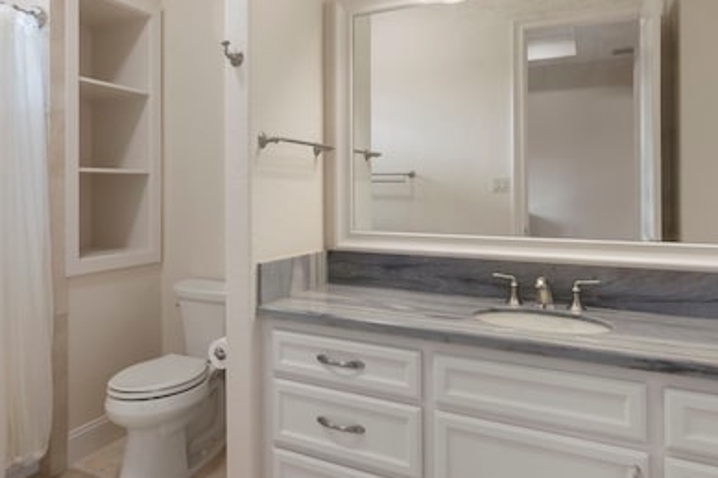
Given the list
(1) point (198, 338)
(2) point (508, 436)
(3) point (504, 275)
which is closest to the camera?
(2) point (508, 436)

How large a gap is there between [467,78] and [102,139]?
183 centimetres

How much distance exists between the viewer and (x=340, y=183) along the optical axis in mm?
2183

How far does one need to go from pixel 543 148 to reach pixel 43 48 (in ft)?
6.51

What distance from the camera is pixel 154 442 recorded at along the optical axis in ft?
6.75

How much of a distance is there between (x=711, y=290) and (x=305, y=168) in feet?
4.35

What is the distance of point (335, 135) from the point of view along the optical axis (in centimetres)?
216

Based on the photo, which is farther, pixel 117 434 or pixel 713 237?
pixel 117 434

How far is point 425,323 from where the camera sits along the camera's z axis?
64.1 inches

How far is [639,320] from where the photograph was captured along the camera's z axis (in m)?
1.76

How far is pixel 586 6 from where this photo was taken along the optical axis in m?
1.86

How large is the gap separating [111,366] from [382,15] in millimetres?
1976

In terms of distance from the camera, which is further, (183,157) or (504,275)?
(183,157)

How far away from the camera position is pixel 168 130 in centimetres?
257

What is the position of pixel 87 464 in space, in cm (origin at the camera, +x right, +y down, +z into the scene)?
(-119, 97, 227)

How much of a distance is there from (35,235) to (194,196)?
2.62 ft

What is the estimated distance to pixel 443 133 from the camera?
6.89 feet

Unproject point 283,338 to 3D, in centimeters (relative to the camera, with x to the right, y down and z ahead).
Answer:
(-26, 32, 179)

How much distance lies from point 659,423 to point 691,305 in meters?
0.51

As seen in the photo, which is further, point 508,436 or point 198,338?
point 198,338

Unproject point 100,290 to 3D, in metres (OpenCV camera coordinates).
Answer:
(-1.20, 0.24, 2.35)

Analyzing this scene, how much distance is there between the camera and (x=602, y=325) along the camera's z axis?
5.62 ft

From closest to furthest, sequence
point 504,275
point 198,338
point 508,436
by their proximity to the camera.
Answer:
point 508,436 < point 504,275 < point 198,338
